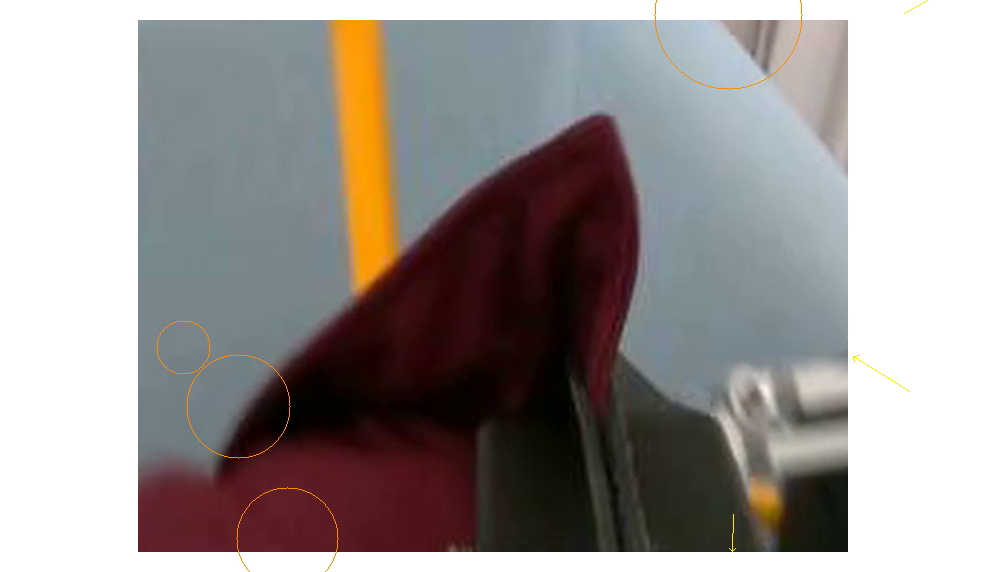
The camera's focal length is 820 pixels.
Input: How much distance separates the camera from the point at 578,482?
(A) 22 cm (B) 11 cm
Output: B
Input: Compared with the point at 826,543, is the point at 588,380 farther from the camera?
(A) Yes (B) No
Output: B
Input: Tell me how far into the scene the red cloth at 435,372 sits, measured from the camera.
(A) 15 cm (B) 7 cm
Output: A
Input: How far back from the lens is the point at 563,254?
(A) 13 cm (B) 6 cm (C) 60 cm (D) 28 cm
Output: A
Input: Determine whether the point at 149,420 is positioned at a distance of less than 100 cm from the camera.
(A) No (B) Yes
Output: B
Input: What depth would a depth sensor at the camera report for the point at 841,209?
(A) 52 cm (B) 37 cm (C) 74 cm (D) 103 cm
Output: A
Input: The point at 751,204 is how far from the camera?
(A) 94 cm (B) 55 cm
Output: B
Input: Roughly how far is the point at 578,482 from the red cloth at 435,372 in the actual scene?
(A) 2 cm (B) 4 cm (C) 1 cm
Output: B
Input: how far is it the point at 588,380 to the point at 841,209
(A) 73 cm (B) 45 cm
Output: B
